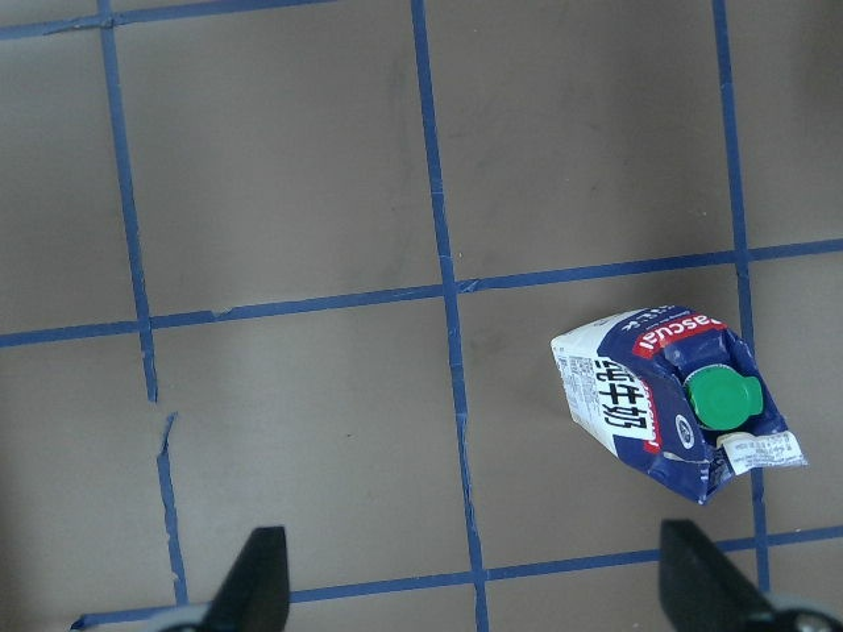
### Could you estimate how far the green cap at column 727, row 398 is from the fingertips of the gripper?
Looks like 19.8 centimeters.

